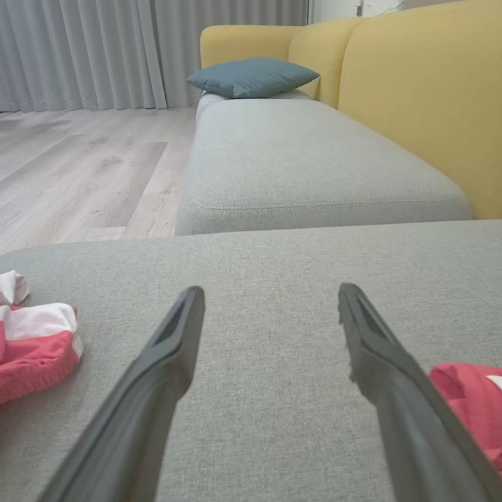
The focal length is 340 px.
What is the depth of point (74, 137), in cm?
235.7
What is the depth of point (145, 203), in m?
1.411
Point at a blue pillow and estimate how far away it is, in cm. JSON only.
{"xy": [259, 77], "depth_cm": 152.0}
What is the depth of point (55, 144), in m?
2.188
